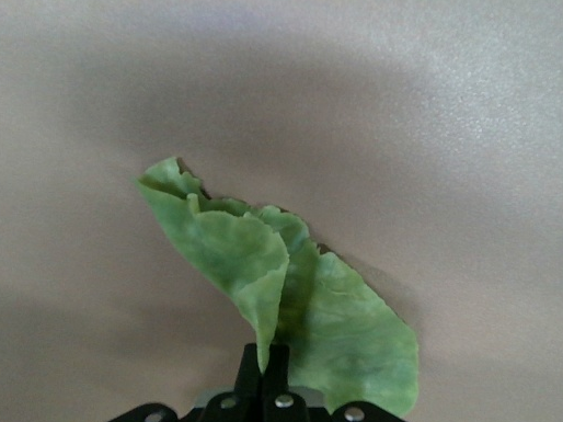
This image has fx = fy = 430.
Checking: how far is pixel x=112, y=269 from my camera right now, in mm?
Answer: 177 mm.
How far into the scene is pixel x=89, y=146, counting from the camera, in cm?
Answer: 16.4 cm.
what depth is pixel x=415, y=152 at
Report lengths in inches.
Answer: 5.7 in.
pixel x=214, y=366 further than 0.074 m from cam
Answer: Yes.
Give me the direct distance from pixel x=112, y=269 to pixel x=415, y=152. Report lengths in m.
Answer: 0.129 m.
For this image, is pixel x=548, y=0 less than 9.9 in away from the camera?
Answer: Yes.
